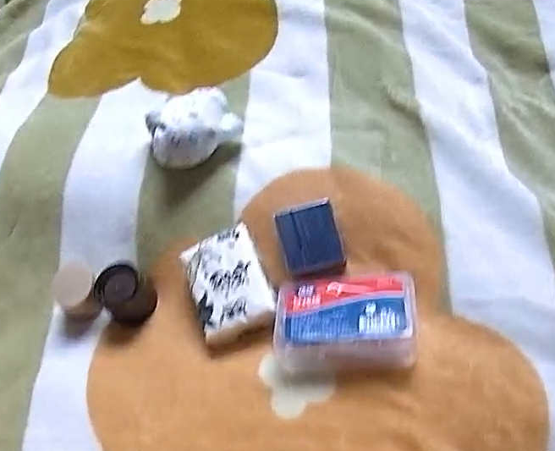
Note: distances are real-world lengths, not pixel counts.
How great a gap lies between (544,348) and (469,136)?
15.4cm

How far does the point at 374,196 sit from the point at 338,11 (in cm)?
18.1

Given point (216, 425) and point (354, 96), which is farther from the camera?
point (354, 96)

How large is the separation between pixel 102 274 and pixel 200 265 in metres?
0.057

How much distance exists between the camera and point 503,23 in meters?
0.399

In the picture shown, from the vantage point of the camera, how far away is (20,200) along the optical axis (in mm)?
326

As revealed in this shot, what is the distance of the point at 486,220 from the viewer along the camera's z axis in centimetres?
31.7

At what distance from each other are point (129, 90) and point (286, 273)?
18.4 cm

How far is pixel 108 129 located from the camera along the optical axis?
347 mm

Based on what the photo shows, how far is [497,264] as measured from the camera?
0.302 m

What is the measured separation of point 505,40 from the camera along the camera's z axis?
1.283 feet

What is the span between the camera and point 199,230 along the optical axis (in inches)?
12.31

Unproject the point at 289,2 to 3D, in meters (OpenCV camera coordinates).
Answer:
(0.010, -0.188, 0.408)

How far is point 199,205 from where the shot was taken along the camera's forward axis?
320mm

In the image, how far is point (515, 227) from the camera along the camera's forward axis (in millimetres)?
315

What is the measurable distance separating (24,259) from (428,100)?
29.5 centimetres

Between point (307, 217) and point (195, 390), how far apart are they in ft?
0.368

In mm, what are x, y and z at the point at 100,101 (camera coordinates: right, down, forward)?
(-126, -95, 360)

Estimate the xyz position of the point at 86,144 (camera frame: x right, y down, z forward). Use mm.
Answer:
(-129, -60, 342)

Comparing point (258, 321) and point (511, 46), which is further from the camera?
point (511, 46)
